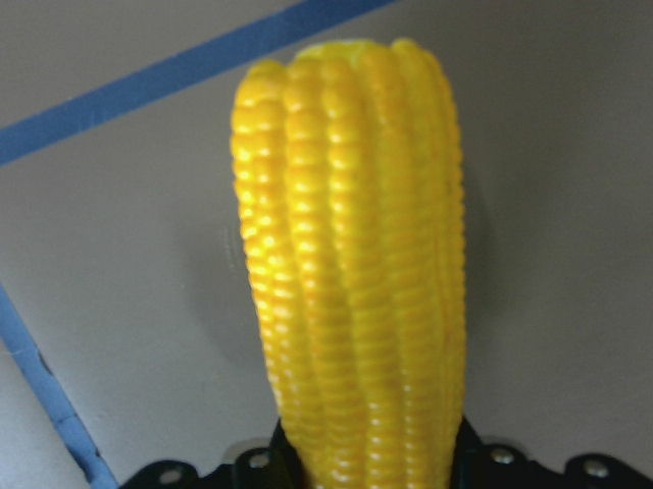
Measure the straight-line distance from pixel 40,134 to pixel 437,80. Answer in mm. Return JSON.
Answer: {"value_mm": 123}
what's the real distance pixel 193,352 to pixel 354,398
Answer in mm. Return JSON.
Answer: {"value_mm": 84}
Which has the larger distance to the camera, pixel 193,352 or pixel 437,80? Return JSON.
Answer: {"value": "pixel 193,352"}
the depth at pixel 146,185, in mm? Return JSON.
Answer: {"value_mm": 150}
